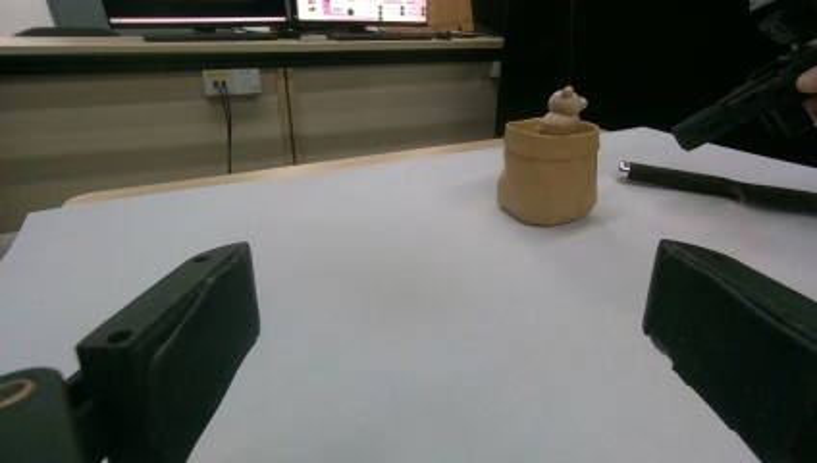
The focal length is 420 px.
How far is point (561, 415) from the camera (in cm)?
18.7
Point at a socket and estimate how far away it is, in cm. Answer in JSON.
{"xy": [241, 80], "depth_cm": 134.0}
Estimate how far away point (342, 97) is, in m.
1.51
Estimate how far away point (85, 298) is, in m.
0.26
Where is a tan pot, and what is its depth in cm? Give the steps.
Position in the image: (546, 188)
Endpoints: (504, 170), (596, 173)
Size in pixels = sqrt((596 - 504)^2 + (173 - 170)^2) = 92 px
Physical size ≈ 7.6 cm
Distance from the camera = focal length * physical size / size in pixels = 420 * 7.6 / 92 = 34.7 cm
